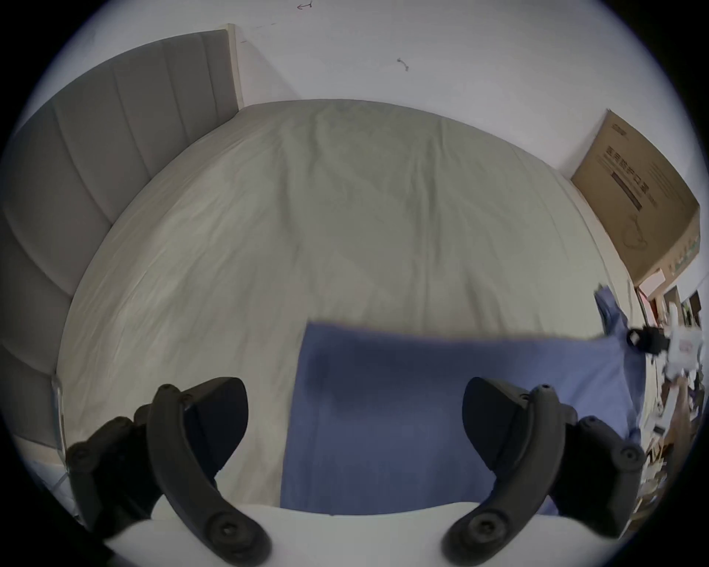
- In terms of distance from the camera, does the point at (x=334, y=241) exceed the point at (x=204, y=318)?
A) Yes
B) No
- A)
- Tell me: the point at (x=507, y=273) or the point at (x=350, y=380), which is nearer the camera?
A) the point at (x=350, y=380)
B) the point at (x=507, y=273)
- A)
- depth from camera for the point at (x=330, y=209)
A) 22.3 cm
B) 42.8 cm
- A)
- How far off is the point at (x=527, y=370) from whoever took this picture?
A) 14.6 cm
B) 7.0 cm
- A)
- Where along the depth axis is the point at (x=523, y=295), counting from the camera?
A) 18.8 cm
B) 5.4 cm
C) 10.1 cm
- A)
